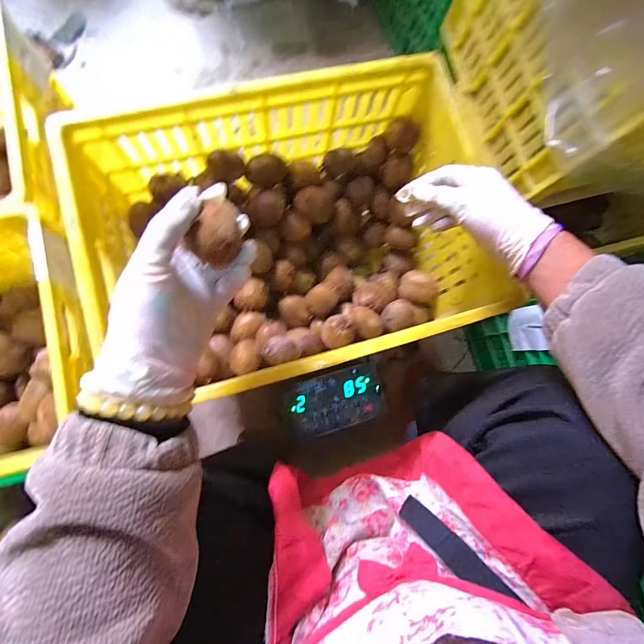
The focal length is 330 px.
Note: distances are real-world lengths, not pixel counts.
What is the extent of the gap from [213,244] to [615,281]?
30.3cm

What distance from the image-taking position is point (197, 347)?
24.3 centimetres

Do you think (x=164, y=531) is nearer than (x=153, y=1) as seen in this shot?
Yes

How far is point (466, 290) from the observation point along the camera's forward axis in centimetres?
50.6

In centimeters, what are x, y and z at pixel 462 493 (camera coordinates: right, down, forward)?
(15.6, 19.0, 37.0)

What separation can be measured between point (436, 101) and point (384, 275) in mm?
263

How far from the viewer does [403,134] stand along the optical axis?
0.49 metres

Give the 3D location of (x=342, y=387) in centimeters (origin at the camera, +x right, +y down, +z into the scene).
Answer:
(3.9, 12.5, 63.5)

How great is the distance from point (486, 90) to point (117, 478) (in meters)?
0.67

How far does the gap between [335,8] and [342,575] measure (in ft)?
4.05

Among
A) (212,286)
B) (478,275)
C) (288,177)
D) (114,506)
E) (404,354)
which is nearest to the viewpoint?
(114,506)

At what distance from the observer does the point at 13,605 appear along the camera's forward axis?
18.4cm

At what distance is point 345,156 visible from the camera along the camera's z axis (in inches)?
21.69

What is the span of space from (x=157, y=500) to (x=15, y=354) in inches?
21.59

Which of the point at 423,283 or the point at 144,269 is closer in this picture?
the point at 144,269

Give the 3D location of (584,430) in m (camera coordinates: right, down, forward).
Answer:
(0.226, 0.093, 0.286)

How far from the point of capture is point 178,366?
0.23 m

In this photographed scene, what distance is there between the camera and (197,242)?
247mm

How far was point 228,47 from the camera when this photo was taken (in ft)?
2.75

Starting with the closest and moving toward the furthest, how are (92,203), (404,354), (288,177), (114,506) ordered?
(114,506), (92,203), (288,177), (404,354)

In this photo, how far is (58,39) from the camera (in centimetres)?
79.7

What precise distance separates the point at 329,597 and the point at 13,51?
0.93 meters

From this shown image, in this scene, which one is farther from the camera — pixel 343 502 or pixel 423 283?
pixel 423 283
